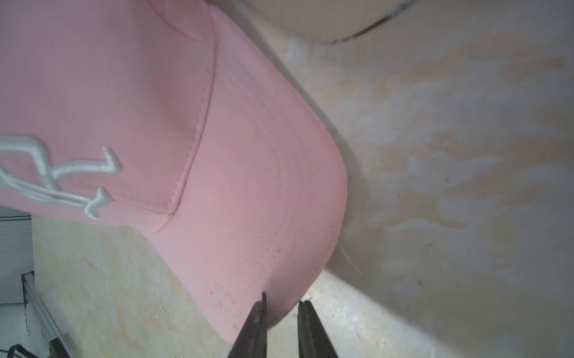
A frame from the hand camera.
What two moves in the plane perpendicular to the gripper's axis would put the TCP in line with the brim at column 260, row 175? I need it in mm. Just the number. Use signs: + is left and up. [14, 45]
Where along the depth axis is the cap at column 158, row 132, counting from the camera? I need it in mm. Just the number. 108
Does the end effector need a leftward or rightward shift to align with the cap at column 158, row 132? left
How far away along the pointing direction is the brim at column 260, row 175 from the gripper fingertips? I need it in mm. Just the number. 40
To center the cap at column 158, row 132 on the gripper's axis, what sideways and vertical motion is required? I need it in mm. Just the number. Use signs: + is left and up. [68, 66]
